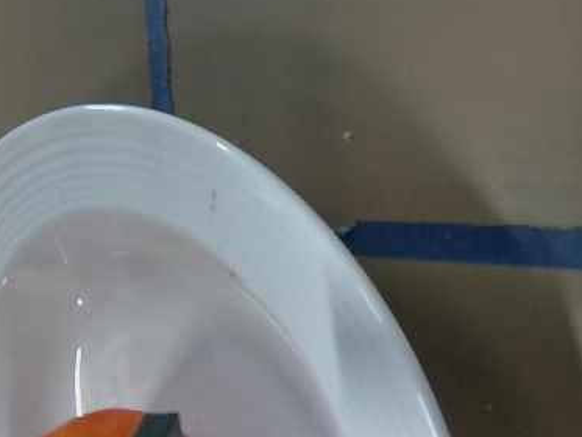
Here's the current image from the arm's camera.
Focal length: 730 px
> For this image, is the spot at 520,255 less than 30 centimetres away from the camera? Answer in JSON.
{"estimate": true}
